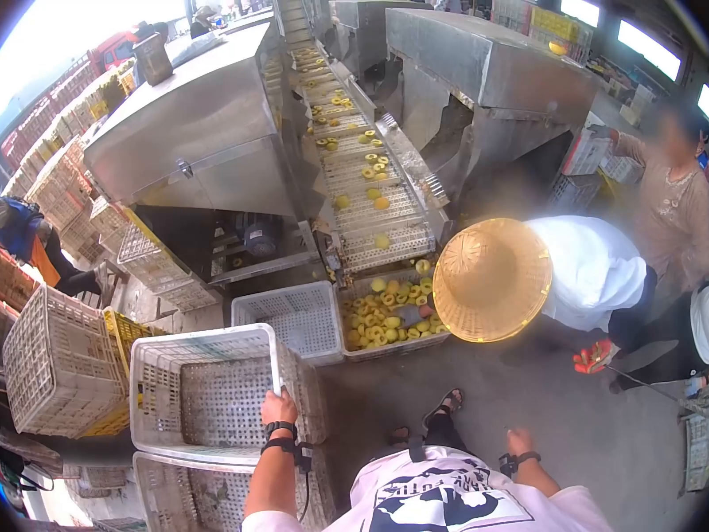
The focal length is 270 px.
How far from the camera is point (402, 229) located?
44.86 inches

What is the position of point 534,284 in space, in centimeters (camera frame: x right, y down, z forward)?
(42.8, 4.1, 54.5)

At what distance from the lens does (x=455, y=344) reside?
4.038 feet

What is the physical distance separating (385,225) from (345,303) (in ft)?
1.76

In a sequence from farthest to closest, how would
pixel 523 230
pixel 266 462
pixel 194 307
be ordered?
1. pixel 194 307
2. pixel 523 230
3. pixel 266 462

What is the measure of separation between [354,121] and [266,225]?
0.94m

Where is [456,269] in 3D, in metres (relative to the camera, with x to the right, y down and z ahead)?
(0.230, 0.006, 0.586)

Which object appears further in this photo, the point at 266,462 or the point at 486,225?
the point at 486,225

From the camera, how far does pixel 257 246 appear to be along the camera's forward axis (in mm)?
1096

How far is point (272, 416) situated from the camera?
1.657 feet

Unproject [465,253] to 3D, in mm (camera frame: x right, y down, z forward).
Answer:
(250, -30, 577)

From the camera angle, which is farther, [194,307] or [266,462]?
[194,307]

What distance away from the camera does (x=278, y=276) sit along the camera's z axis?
161.7cm

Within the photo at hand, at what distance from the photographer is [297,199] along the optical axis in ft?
2.85

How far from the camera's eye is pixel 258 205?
839 millimetres

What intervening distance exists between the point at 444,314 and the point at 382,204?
26.33 inches

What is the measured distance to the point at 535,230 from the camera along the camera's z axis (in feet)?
1.98

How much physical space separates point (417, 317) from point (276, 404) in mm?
816

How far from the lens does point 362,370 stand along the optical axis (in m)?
1.42

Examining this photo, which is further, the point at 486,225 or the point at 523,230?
the point at 486,225

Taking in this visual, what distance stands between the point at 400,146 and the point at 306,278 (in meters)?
0.91

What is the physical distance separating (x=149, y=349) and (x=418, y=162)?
1396 mm

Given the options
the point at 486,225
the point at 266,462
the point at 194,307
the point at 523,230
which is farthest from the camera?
the point at 194,307
